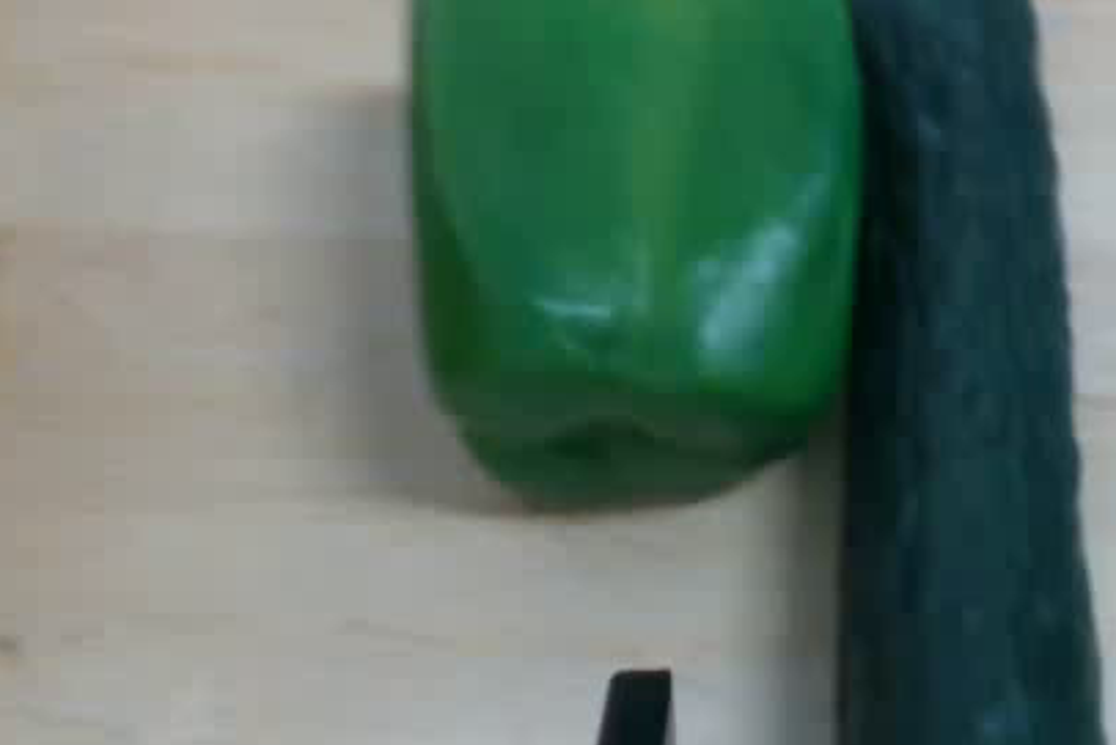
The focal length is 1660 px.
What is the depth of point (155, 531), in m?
0.250
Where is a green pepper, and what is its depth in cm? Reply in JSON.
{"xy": [639, 83], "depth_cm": 21.1}
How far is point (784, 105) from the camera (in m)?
0.216
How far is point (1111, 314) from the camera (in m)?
0.273
